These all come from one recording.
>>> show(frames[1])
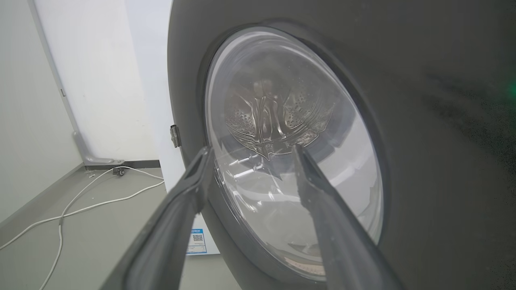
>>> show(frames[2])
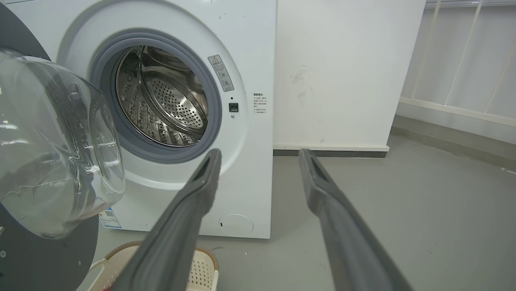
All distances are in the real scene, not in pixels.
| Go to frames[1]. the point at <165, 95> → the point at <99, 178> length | 97.8 centimeters |
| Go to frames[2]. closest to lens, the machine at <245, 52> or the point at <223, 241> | The machine at <245, 52> |
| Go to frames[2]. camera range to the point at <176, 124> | 87.6 centimeters |
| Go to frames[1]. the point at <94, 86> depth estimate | 91.8 centimeters |
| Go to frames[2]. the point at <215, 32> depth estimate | 39.6 centimeters |
